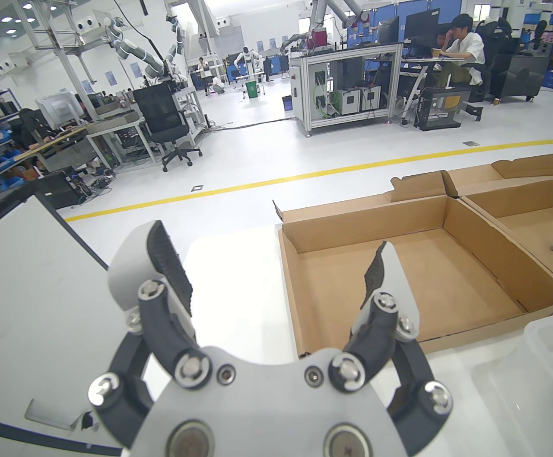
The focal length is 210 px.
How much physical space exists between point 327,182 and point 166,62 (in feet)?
10.454

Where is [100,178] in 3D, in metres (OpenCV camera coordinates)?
(-2.688, -0.847, 3.157)

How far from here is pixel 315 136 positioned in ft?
9.366

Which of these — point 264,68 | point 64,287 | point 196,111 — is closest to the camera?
point 64,287

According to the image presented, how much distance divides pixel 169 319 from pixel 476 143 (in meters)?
3.163

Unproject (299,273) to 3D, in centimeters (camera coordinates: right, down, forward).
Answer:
(4.8, 6.7, 33.8)

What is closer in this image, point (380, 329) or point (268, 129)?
point (380, 329)

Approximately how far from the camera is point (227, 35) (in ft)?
16.201

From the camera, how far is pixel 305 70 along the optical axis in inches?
96.75

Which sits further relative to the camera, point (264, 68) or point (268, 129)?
point (264, 68)

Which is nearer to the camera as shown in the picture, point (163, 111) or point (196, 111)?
point (163, 111)

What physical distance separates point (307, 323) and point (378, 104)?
344.5 centimetres

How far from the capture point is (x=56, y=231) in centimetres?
42.4

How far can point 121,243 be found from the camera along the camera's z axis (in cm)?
179.5

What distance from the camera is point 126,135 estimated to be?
3.517 metres

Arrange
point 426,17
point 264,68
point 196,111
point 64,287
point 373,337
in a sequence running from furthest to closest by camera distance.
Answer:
point 264,68 → point 196,111 → point 426,17 → point 64,287 → point 373,337

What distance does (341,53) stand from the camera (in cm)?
238.6

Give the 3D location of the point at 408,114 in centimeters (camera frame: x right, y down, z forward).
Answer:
(197.2, -167.8, 282.8)

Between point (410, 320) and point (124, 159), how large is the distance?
4633 millimetres

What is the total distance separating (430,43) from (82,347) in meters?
3.777

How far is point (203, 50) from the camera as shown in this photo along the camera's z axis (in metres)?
4.958

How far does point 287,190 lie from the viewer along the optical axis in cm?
196.5

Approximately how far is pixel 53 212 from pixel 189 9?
6.277 m
